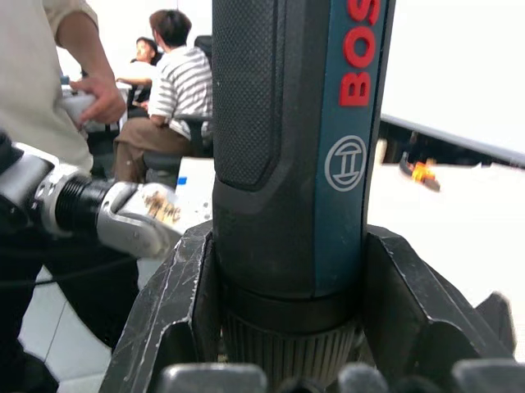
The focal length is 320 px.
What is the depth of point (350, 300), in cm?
7.8
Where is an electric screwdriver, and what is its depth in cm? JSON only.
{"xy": [299, 65], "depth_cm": 5.7}
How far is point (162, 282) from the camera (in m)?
0.066
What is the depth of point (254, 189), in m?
0.065
